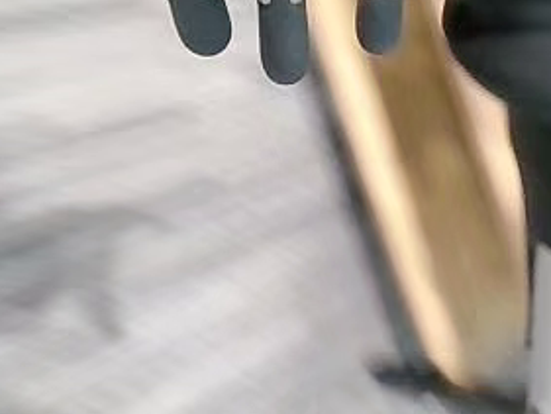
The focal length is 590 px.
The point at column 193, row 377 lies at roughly 62.9 centimetres from the camera.
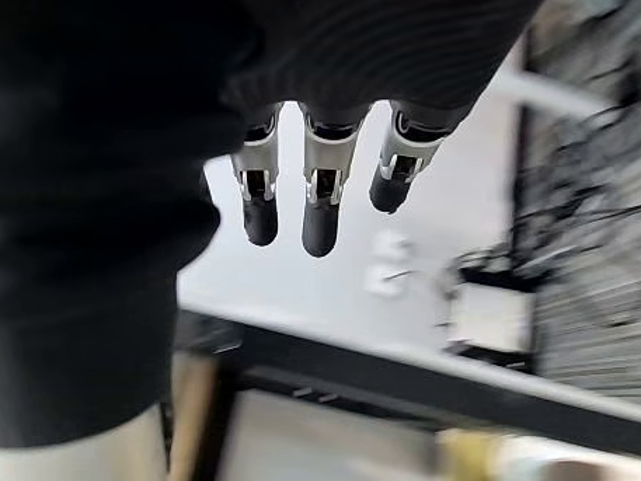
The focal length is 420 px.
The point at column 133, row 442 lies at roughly 7.2 centimetres from the camera.
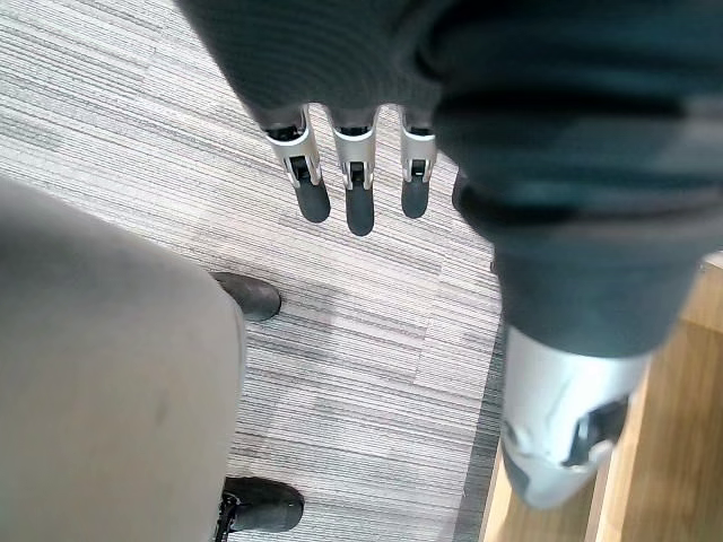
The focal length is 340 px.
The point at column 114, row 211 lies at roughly 49.2 centimetres from the camera.
